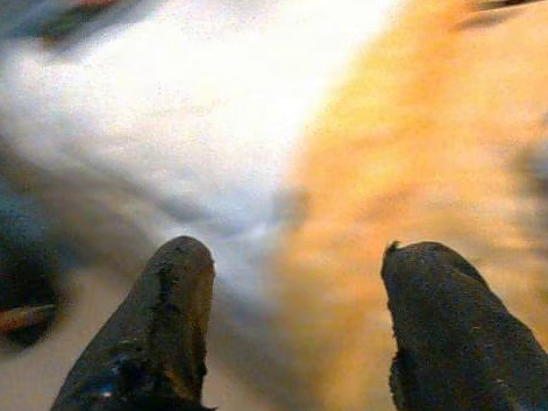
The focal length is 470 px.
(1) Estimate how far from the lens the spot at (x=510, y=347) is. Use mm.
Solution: 64
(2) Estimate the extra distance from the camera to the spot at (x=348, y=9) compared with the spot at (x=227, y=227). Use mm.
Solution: 62
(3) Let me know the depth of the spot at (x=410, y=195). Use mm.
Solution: 263
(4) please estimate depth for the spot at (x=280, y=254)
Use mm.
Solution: 313
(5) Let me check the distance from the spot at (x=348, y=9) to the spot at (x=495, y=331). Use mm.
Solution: 393
